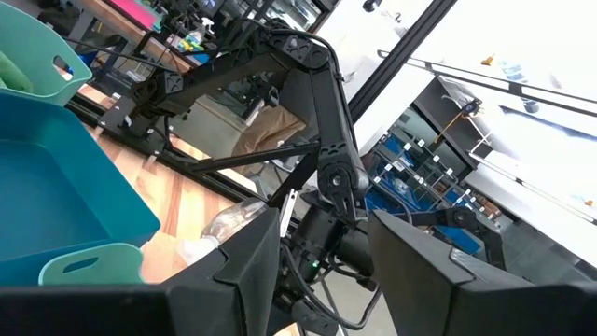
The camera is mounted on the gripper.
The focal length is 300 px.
(1) What's the z-distance of pixel 424,66 from the camera? I need it in cm.
Solution: 384.7
(2) What's the z-distance of pixel 174,217 from the camera? I need it in cm.
Solution: 52.6
(3) What's the z-distance of pixel 217,229 from the camera? I need it in cm.
Solution: 48.5
(4) What's the z-distance of pixel 202,262 from the camera? I need it in cm.
Solution: 6.6
(5) What's the z-distance of pixel 305,264 from the camera? I need it in cm.
Solution: 39.4
